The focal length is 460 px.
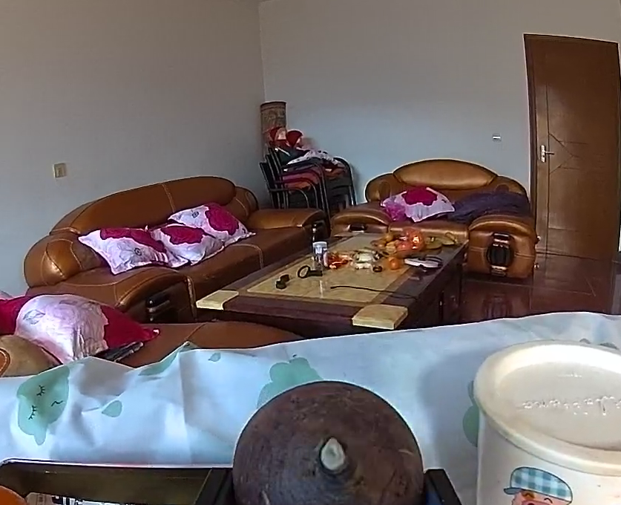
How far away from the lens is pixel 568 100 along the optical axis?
3643mm

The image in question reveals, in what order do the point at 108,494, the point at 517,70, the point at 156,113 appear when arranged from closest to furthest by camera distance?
the point at 108,494 → the point at 156,113 → the point at 517,70

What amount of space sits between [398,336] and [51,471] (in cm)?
23.6

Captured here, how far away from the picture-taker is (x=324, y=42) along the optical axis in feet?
14.42

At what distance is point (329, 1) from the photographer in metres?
4.28

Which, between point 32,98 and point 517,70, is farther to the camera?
point 517,70

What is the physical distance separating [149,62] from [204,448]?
3.70m

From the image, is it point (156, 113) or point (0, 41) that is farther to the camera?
point (156, 113)

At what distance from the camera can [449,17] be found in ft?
12.76

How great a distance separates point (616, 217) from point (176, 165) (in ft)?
12.98

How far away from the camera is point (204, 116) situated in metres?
3.92

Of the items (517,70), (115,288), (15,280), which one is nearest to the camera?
(115,288)

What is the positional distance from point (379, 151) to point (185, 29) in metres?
2.17

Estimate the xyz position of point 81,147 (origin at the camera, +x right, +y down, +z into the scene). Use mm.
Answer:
(-1527, -790, 2786)

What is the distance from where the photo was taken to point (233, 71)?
14.040ft

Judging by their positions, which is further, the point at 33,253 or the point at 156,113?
the point at 156,113

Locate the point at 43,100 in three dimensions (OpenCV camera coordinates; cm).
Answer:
(-168.4, -108.1, 247.6)

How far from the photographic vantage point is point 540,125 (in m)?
3.80

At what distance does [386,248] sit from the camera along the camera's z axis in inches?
82.38

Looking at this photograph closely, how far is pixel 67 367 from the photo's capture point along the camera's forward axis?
30.1 cm

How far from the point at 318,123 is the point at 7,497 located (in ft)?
15.35

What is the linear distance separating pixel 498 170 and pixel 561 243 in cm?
91.0

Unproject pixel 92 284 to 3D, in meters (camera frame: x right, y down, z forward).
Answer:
(-1.065, 0.112, 2.057)
